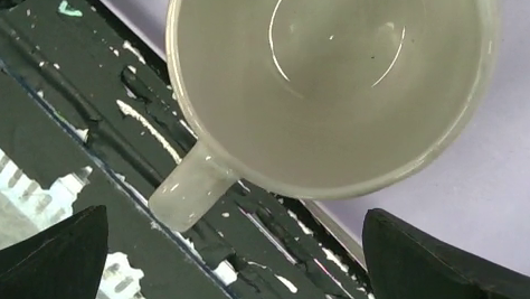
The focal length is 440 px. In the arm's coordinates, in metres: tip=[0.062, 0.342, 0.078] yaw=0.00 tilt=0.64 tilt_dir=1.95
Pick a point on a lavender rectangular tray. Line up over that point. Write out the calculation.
Lavender rectangular tray: at (512, 194)
Where the gripper would land: (272, 163)
Offset right in the picture ≈ 0.106 m
Offset up in the picture ≈ -0.006 m
Picture right, in the arm's axes = (cos(yaw), sin(yaw)) = (cos(0.00), sin(0.00)) = (1.000, 0.000)
Picture up, in the arm's axes = (-sin(yaw), cos(yaw)) = (0.000, 1.000)
Move = offset right * picture right + offset up * picture up = 0.106 * (1.000, 0.000) + (-0.006) * (0.000, 1.000) = (0.106, -0.006) m
Target = tip + move = (0.062, 0.342) + (0.106, -0.006) = (0.168, 0.336) m
Distance to move = sqrt(0.106^2 + (-0.006)^2) = 0.106 m
Lined up before the move (within 0.02 m)? 0.106 >= 0.02, so no
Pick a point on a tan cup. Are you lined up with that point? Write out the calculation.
Tan cup: at (280, 101)
Where the gripper would land: (272, 163)
Offset right in the picture ≈ 0.013 m
Offset up in the picture ≈ 0.038 m
Picture right, in the arm's axes = (cos(yaw), sin(yaw)) = (cos(0.00), sin(0.00)) = (1.000, 0.000)
Picture up, in the arm's axes = (-sin(yaw), cos(yaw)) = (0.000, 1.000)
Move = offset right * picture right + offset up * picture up = 0.013 * (1.000, 0.000) + 0.038 * (0.000, 1.000) = (0.013, 0.038) m
Target = tip + move = (0.062, 0.342) + (0.013, 0.038) = (0.075, 0.380) m
Distance to move = sqrt(0.013^2 + 0.038^2) = 0.040 m
Lined up (within 0.02 m)? 0.040 >= 0.02, so no
